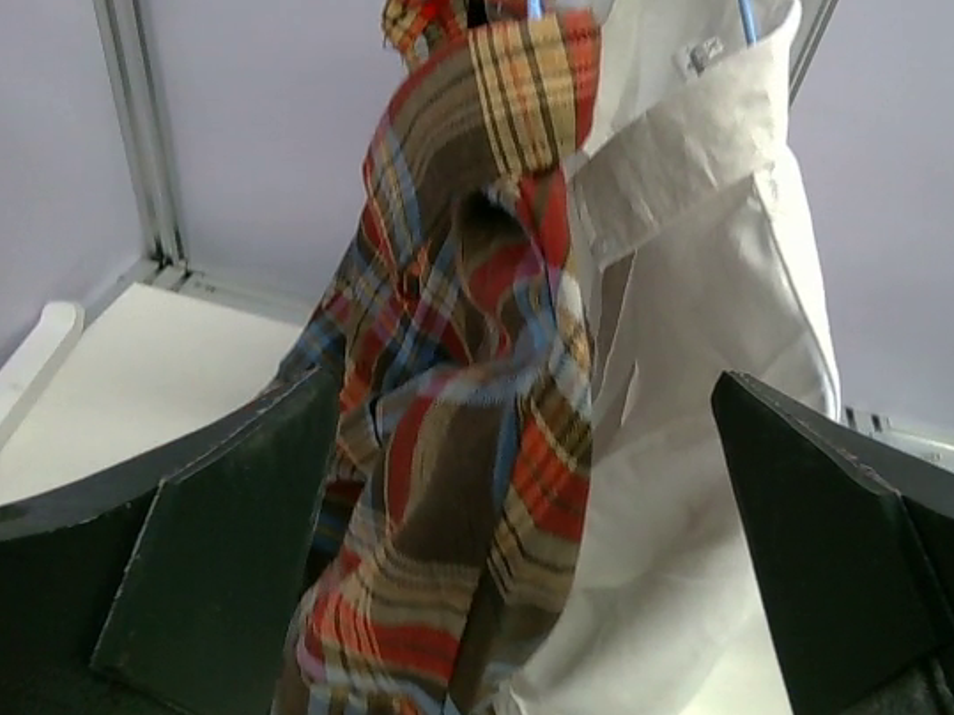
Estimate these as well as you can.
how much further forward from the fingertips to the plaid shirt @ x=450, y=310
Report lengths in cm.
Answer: 4.1
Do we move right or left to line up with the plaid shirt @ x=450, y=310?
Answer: left
